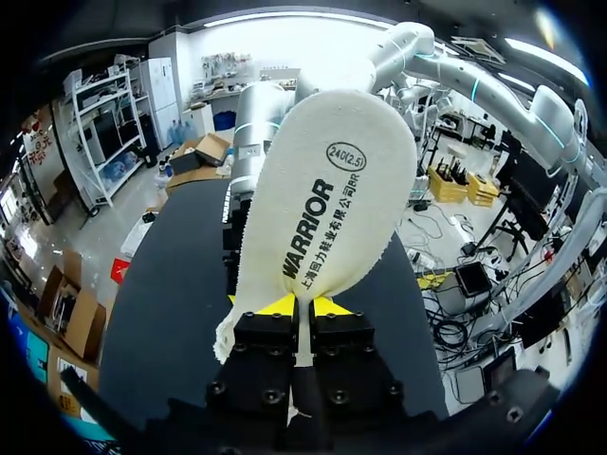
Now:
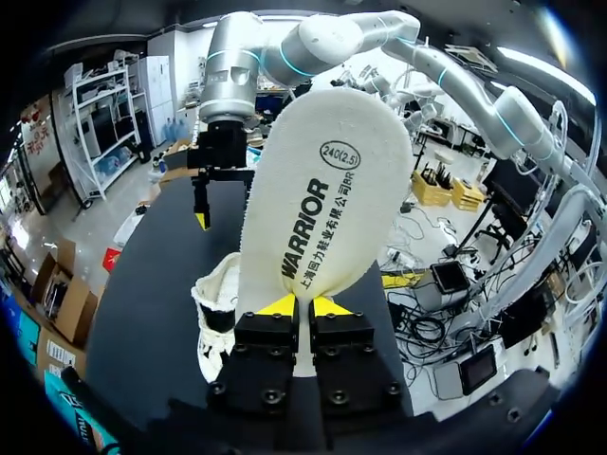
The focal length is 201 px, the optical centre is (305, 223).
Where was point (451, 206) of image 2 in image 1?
[467, 202]
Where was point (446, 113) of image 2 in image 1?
[455, 105]
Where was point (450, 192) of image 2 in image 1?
[465, 188]
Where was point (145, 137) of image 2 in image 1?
[151, 141]
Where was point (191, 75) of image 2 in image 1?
[194, 76]
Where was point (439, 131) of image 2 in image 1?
[453, 125]
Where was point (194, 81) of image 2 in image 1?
[199, 81]
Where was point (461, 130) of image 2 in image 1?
[471, 123]
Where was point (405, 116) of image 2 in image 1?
[419, 110]
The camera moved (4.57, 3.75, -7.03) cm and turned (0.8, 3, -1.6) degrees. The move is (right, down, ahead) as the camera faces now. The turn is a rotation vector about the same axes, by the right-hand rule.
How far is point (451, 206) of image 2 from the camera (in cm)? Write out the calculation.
In image 1: (467, 202)
Lens distortion: too large to triangulate
Depth by eye ≈ 207.4 cm
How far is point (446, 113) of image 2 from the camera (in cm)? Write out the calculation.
In image 1: (455, 105)
Lens distortion: too large to triangulate
Depth by eye ≈ 355.1 cm
